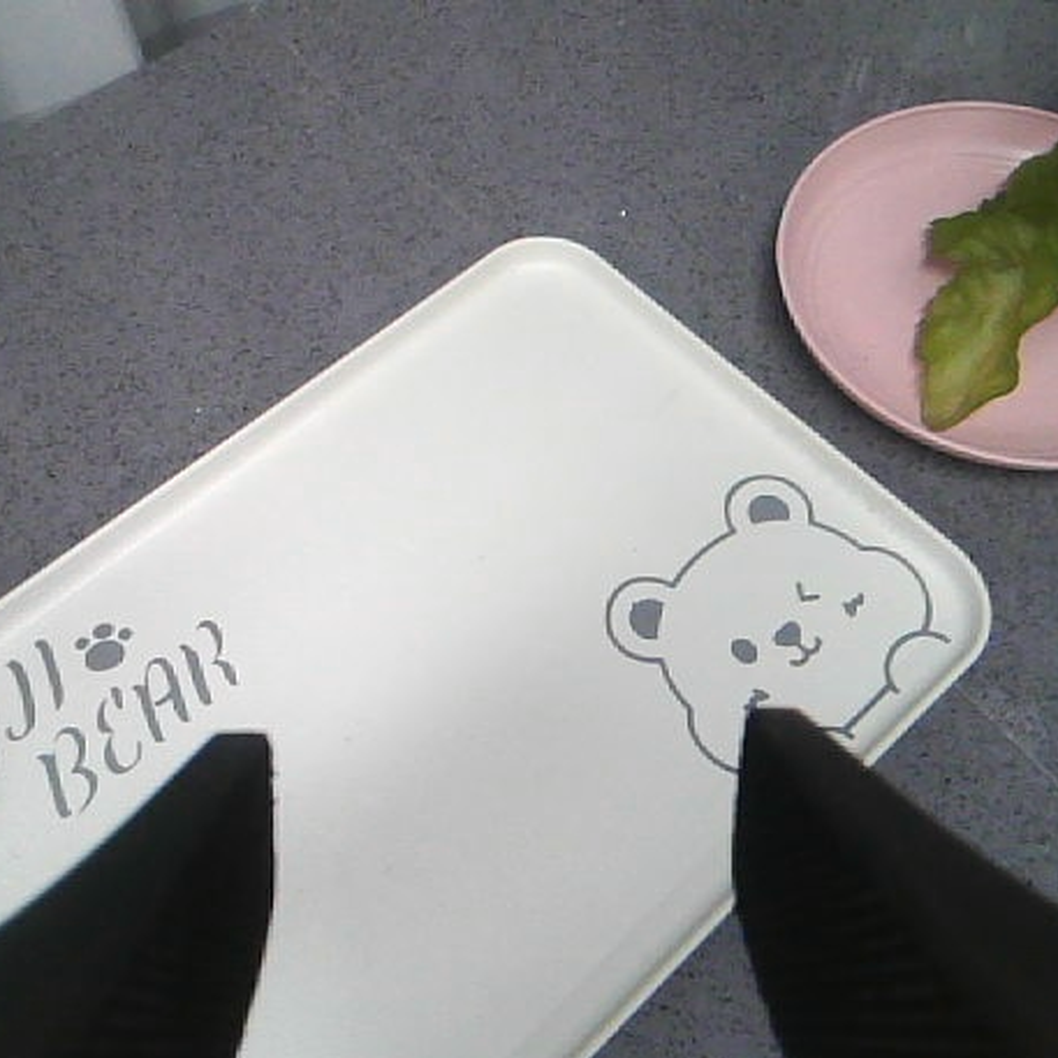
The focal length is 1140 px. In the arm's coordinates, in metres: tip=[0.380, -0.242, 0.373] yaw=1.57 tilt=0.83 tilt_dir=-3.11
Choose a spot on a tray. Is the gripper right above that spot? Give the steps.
Tray: pixel (503, 572)
Going straight down, the gripper lands at: (498, 985)
Error right in the picture ~ 0.001 m
Error up in the picture ~ 0.148 m
Picture right, in the arm's axes = (cos(yaw), sin(yaw)) = (cos(1.57), sin(1.57)) = (0.001, 1.000)
Picture up, in the arm's axes = (-sin(yaw), cos(yaw)) = (-1.000, 0.001)
Move = error right * picture right + error up * picture up = 0.001 * (0.001, 1.000) + 0.148 * (-1.000, 0.001) = (-0.148, 0.001) m
New position = tip + move = (0.380, -0.242) + (-0.148, 0.001) = (0.232, -0.241) m
Distance to move = sqrt((-0.148)**2 + 0.001**2) = 0.148 m
Lined up (within 0.02 m)? 0.148 >= 0.02, so no
